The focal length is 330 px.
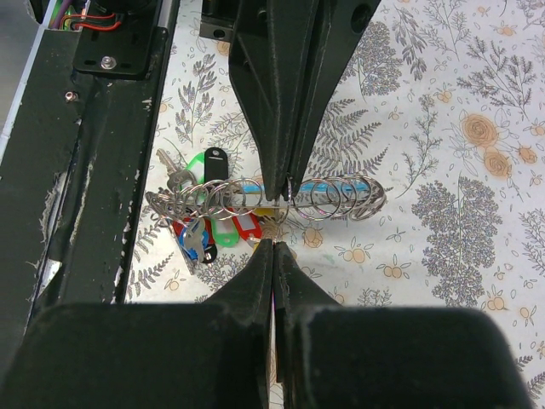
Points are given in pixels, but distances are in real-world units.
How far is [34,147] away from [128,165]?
3.35 inches

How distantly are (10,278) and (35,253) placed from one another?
0.97 inches

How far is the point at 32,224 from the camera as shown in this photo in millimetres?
277

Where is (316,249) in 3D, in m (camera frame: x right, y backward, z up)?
(0.036, -0.295, -0.036)

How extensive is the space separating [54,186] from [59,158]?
1.08 inches

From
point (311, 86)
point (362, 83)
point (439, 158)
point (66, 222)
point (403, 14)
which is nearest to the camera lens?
point (311, 86)

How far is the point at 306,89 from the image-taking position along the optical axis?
13.5 centimetres

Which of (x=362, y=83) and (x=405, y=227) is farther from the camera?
(x=362, y=83)

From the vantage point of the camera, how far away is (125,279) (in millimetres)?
273

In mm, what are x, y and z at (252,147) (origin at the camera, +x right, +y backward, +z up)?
(-22, -320, 58)

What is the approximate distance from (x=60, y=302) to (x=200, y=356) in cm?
29.0

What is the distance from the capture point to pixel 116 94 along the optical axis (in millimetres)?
326

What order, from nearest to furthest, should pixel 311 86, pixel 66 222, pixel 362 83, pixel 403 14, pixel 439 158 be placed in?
pixel 311 86 < pixel 66 222 < pixel 439 158 < pixel 362 83 < pixel 403 14

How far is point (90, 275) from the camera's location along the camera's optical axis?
271 mm

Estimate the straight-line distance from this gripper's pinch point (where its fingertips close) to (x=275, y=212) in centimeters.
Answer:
15.0

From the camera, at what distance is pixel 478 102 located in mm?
361

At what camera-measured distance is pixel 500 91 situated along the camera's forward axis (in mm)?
369

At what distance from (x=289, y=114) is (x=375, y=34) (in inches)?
12.30

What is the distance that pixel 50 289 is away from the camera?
0.866 ft

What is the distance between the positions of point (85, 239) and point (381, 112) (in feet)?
1.00

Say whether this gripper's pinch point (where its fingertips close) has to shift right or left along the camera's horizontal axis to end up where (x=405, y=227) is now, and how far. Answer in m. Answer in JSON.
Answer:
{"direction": "right", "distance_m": 0.121}

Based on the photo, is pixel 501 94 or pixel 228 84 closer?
pixel 228 84

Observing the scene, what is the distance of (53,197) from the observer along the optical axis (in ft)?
0.94

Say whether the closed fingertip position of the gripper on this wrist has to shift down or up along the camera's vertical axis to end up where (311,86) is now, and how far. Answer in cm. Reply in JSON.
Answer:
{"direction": "up", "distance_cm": 6.8}

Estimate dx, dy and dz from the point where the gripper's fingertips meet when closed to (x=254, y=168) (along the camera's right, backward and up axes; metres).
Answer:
(-0.019, -0.165, 0.056)

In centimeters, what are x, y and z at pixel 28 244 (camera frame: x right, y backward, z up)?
(-20.3, -27.1, -3.0)

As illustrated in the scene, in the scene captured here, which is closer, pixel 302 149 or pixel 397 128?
pixel 302 149
